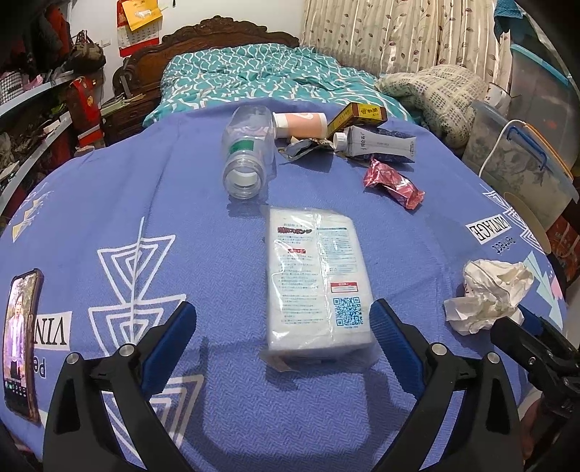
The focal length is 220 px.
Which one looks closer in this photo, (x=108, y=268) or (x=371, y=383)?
(x=371, y=383)

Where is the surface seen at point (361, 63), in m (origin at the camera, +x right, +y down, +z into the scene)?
(0.594, -1.397, 1.218)

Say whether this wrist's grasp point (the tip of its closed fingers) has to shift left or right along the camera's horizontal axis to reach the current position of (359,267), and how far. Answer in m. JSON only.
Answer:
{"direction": "right", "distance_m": 0.045}

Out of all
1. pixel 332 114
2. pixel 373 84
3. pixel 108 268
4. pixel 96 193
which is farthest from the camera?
pixel 373 84

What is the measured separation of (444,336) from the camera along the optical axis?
0.429 feet

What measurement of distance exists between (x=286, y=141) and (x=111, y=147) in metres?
0.386

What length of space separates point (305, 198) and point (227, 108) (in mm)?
336

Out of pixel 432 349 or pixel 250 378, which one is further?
pixel 250 378

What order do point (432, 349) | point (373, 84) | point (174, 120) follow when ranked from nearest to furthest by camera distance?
point (432, 349) → point (174, 120) → point (373, 84)

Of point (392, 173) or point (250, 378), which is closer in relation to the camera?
point (250, 378)

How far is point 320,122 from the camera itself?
30.2 centimetres

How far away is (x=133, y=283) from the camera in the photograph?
14.5 centimetres

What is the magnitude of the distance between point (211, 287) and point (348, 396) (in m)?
0.117

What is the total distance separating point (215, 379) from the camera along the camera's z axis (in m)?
0.111

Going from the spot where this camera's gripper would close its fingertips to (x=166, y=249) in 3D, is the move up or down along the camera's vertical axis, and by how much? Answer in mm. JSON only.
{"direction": "up", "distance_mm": 31}

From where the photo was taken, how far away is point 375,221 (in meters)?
0.211

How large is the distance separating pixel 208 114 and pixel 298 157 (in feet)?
0.914

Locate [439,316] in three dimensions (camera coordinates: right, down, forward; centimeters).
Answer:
(12.5, 5.8, 14.2)

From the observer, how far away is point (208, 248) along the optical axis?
6.90 inches

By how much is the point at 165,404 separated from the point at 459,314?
21.3cm

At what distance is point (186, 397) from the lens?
100 mm

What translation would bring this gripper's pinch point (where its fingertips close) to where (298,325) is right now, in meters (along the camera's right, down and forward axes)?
(0.007, 0.005, -0.025)

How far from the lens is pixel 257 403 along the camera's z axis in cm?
10.4

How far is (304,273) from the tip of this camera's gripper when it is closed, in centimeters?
2.3

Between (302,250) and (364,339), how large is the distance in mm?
62

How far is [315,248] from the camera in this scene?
13.4 centimetres

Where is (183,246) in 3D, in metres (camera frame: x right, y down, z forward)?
(-0.085, 0.001, 0.175)
